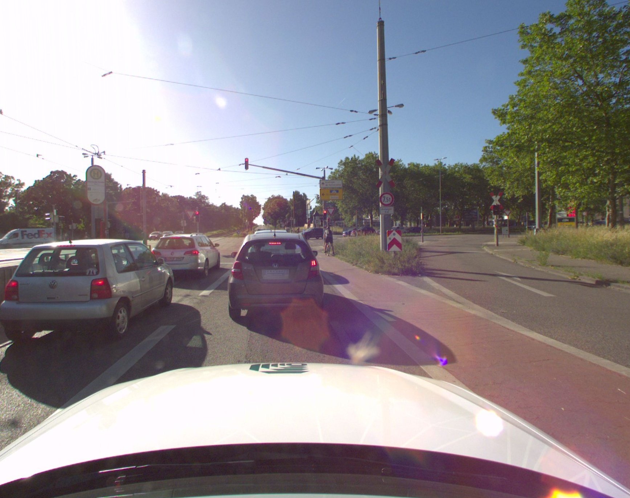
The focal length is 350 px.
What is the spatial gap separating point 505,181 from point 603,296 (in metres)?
46.1

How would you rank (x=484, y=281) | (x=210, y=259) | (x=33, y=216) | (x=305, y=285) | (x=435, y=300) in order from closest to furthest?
(x=305, y=285)
(x=435, y=300)
(x=484, y=281)
(x=210, y=259)
(x=33, y=216)

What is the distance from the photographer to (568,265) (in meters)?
14.3

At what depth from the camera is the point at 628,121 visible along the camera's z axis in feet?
69.9

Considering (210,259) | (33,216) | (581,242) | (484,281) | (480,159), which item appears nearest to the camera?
(484,281)

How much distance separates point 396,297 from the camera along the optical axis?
824 cm

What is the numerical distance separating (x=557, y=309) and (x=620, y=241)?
10.6 meters

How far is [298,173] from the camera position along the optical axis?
28.9 metres

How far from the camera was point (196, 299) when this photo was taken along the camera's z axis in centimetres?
774

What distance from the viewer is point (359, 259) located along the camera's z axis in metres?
15.6

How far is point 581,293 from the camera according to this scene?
9182mm

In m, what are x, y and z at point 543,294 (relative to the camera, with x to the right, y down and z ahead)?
(5.21, 1.02, 8.94)

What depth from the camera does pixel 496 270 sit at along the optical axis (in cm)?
1369

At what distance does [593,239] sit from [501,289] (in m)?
9.99

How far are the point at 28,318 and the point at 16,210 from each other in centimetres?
6658

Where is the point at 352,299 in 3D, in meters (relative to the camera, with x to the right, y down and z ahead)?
(0.76, 1.08, 7.93)

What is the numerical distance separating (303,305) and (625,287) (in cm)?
885

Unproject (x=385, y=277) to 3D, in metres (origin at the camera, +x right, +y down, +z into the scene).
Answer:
(2.16, 0.88, 11.76)

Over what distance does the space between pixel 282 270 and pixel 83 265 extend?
329 centimetres

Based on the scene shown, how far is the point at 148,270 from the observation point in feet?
19.8

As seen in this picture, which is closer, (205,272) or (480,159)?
(205,272)

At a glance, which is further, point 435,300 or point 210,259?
point 210,259

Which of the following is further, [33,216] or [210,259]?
[33,216]
